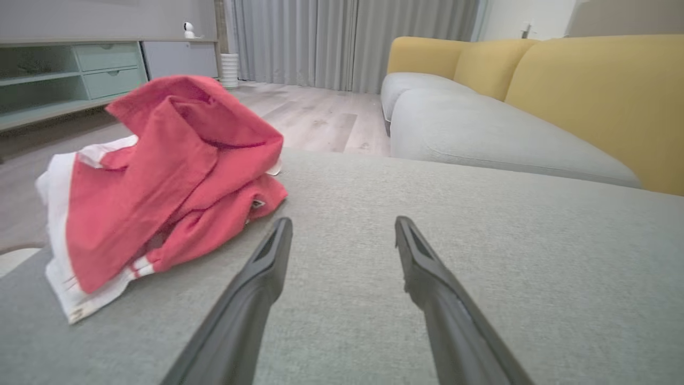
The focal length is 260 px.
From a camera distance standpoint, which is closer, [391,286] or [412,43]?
[391,286]

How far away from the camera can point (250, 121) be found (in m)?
0.228

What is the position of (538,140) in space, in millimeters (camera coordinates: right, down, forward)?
(514, -170, 673)

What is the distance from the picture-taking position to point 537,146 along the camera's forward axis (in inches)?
25.43

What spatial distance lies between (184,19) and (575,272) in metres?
3.388

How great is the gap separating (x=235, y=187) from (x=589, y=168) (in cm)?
76.7

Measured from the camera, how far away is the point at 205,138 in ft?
0.731

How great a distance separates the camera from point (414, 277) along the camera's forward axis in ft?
0.275

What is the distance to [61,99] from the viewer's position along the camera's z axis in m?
1.372

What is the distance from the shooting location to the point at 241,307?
0.217 ft

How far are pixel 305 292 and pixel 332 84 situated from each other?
3.715 m

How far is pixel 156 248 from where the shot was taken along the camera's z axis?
184 millimetres

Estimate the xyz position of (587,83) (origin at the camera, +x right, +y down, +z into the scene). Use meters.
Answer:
(0.862, -0.432, 0.882)

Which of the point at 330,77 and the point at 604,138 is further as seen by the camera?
the point at 330,77

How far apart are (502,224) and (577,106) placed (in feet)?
3.313

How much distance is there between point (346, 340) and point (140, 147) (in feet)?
0.647

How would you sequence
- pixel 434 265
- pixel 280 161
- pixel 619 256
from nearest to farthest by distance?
pixel 434 265 < pixel 619 256 < pixel 280 161

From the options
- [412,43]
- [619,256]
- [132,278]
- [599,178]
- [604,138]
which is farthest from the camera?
[412,43]

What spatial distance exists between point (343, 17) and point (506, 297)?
3761mm

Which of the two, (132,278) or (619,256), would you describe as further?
(619,256)

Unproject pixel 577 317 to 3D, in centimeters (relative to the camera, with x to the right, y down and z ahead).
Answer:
(17.1, 8.2, 18.4)

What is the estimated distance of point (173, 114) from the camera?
190mm

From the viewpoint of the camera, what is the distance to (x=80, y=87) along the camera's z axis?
1.375 metres
